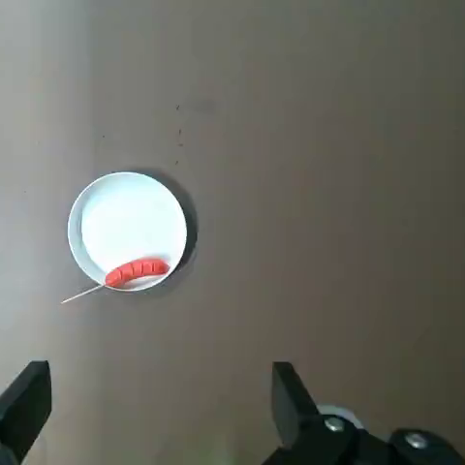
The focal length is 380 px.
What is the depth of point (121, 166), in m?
0.59
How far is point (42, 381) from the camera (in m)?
0.13
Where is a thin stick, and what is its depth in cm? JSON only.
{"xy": [100, 286], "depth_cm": 61.0}
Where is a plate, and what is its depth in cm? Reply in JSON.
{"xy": [126, 218], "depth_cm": 59.3}
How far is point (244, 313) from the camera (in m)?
0.60
